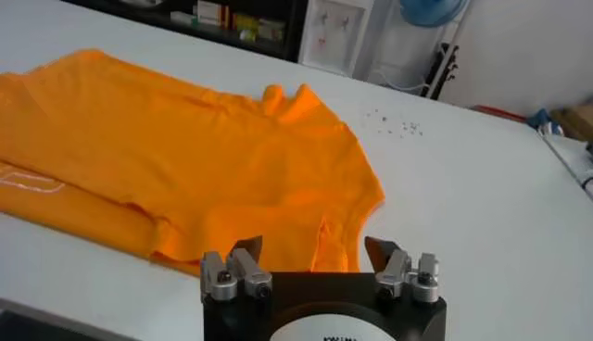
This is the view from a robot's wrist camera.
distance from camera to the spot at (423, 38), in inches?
68.7 inches

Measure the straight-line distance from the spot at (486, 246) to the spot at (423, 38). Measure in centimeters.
168.8 centimeters

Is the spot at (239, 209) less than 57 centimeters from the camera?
yes

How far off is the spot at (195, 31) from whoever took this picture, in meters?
1.713 meters

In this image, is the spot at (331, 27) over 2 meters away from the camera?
no

